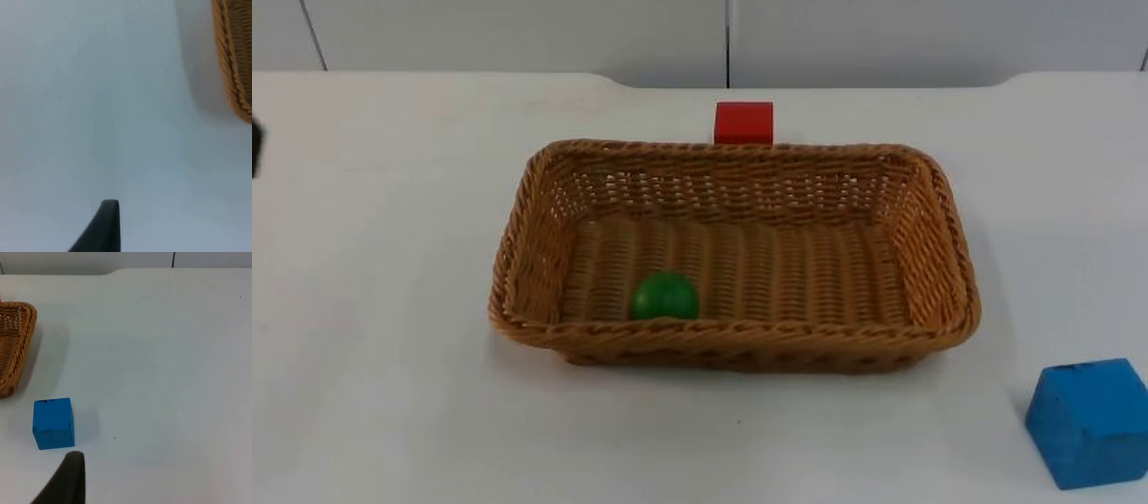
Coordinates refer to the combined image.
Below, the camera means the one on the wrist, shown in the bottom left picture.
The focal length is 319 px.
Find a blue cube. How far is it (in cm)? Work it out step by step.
Position in the image: (53, 423)
Edge pixels: (51, 399), (55, 448)
Span in pixels = sqrt((55 - 51)^2 + (448 - 399)^2) = 49 px
Actual span: about 6.5 cm
Depth = focal length * actual span / span in pixels = 319 * 6.5 / 49 = 42.3 cm
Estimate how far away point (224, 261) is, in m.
0.721
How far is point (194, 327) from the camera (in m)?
0.583
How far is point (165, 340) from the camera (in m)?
0.566
